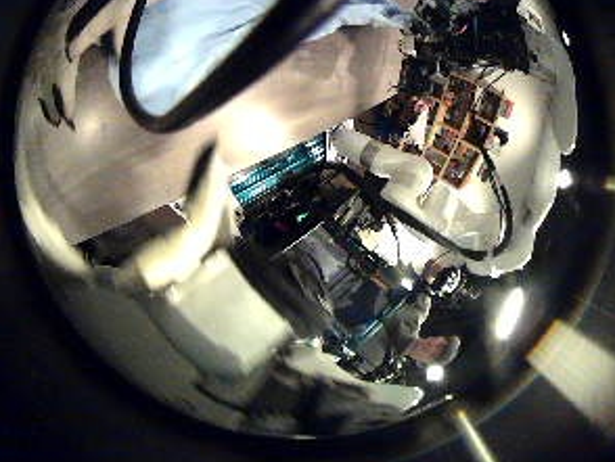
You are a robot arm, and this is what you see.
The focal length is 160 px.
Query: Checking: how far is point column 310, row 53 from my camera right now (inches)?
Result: Looks like 5.3 in.
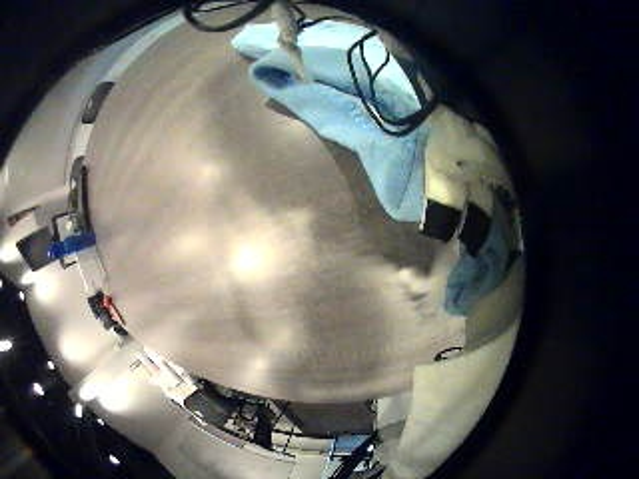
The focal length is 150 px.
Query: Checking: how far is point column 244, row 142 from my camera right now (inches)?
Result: Looks like 4.4 in.
